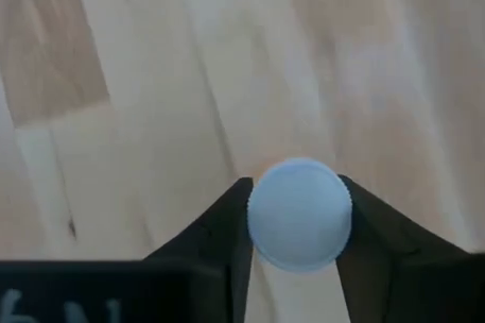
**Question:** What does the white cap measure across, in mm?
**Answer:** 25 millimeters

